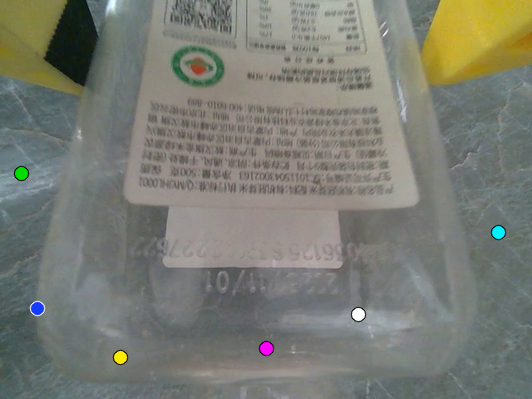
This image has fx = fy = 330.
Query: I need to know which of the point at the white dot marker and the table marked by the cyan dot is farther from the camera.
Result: the table marked by the cyan dot
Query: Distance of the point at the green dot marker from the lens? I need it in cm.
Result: around 11.5 cm
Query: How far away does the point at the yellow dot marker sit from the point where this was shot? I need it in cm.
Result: around 9.7 cm
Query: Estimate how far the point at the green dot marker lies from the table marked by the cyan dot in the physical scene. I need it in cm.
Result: around 18.1 cm
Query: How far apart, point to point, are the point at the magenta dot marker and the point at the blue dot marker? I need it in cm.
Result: around 7.1 cm
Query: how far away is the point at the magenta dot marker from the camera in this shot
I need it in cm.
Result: around 10.0 cm
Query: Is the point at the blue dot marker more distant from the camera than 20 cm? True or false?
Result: false
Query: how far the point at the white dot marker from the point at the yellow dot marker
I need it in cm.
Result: around 7.4 cm
